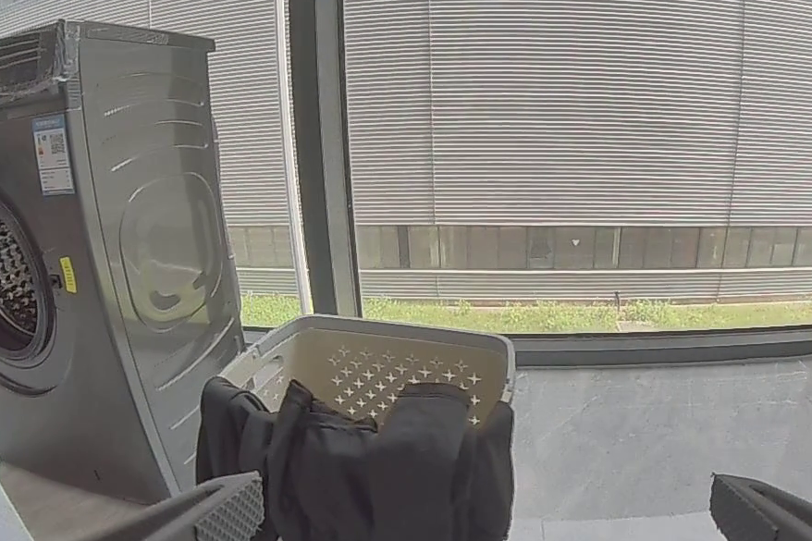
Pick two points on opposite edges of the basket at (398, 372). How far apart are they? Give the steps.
True size ≈ 40.5 cm
Opposite edges: (240, 355), (513, 385)
Size in pixels = √((513 - 240)² + (385 - 355)²) = 275 px
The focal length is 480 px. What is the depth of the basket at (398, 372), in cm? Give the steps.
Depth = focal length × true size / size in pixels = 480 × 40.5 / 275 = 70.7 cm
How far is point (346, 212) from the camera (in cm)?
119.0
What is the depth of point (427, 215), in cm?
122.6
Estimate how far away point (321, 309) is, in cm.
115.5
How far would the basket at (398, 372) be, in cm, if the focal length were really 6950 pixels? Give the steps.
Depth = focal length × true size / size in pixels = 6950 × 40.5 / 275 = 1023.5 cm
